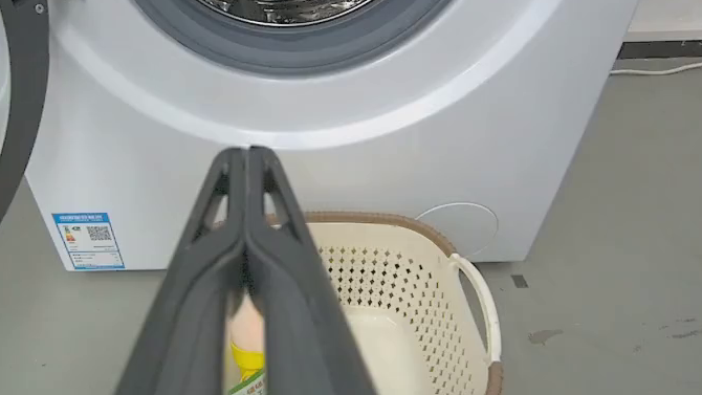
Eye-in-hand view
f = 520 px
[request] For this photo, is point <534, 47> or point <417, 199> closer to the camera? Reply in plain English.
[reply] Between point <534, 47> and point <417, 199>, the one closer to the camera is point <534, 47>.
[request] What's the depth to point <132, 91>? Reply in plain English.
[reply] Measured from the camera, point <132, 91> is 473 mm away.
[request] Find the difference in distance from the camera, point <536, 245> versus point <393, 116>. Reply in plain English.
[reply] Along the optical axis, point <536, 245> is offset behind point <393, 116> by 254 mm.
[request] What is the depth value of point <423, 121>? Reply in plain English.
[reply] From where the picture was taken, point <423, 121> is about 535 mm away.
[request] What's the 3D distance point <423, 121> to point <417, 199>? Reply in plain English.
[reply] Straight-line distance, point <423, 121> to point <417, 199>: 114 mm.
